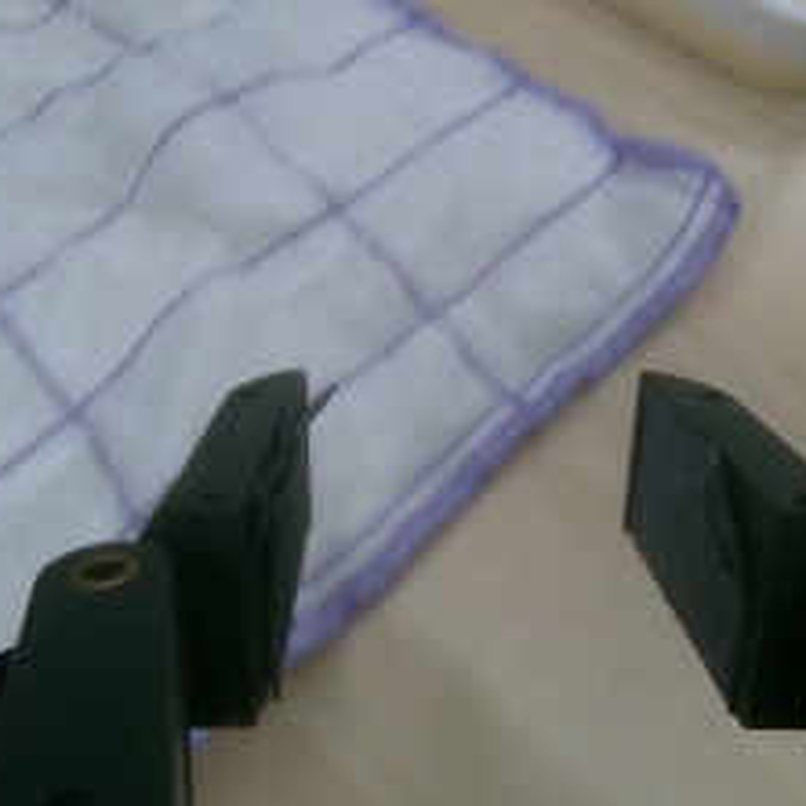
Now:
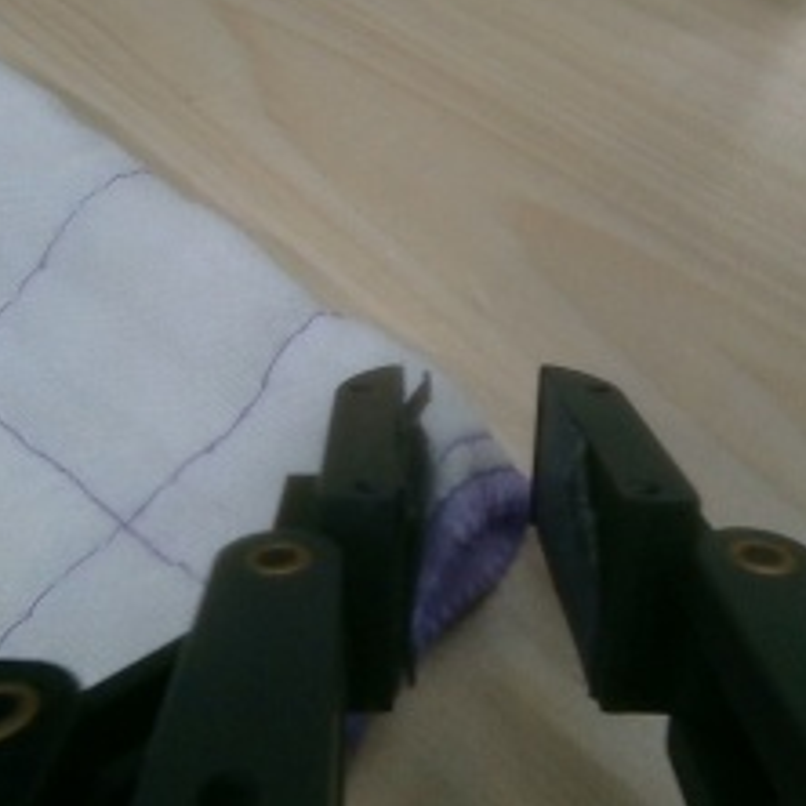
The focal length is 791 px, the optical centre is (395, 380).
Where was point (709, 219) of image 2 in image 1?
[752, 269]
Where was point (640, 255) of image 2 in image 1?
[707, 286]
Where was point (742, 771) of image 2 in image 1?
on the gripper
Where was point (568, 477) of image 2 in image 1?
on the gripper
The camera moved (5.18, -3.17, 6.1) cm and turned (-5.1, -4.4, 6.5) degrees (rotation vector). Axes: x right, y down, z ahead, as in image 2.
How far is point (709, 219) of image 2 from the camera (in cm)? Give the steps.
Match in image 1: (752, 269)
Lens distortion: small
Without the rotation = (752, 269) rotated by (5.1, 4.4, -6.5) degrees = (816, 144)
Parallax in x = 816 - 709 = 107 px
Pixels from centre = 816 - 395 = 421 px
Depth = (focal length · move right - pixels from centre · move ahead) / parallax = (791 · 5.18 - 421 · 6.1) / 107 = (4097.38 - 2568.1) / 107 = 1529.28 / 107 = 14.3 cm
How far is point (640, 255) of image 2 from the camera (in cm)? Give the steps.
Match in image 1: (707, 286)
Lens distortion: small
Without the rotation = (707, 286) rotated by (5.1, 4.4, -6.5) degrees = (768, 169)
Parallax in x = 768 - 640 = 128 px
Pixels from centre = 768 - 395 = 373 px
Depth = (focal length · move right - pixels from centre · move ahead) / parallax = (791 · 5.18 - 373 · 6.1) / 128 = (4097.38 - 2275.3) / 128 = 1822.08 / 128 = 14.2 cm
